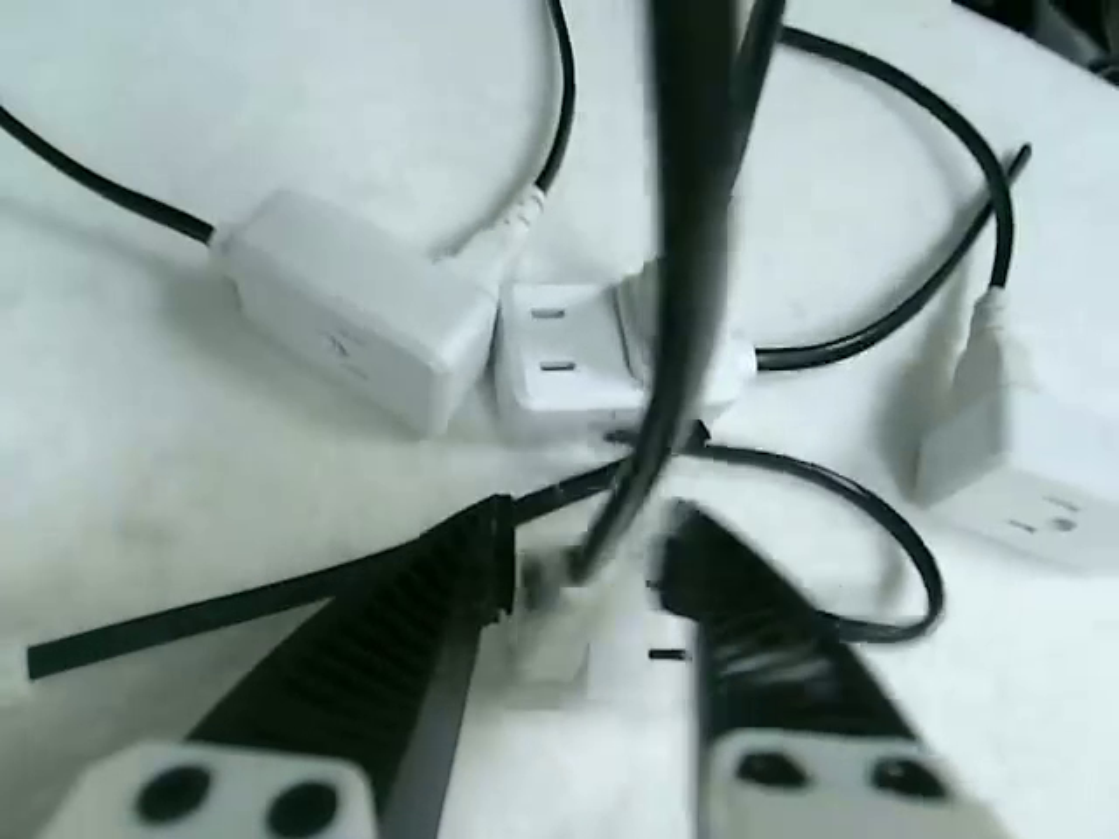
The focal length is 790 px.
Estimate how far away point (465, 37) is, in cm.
20.7
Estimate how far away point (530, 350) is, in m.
0.150
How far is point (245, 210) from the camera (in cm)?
17.6
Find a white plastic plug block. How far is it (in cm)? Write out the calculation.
Position in the image: (378, 315)
Opposite edges: (239, 225), (478, 377)
Span in pixels = sqrt((478 - 239)^2 + (377 - 225)^2) = 283 px
Physical span ≈ 5.3 cm
Distance = focal length * physical span / span in pixels = 790 * 5.3 / 283 = 14.8 cm
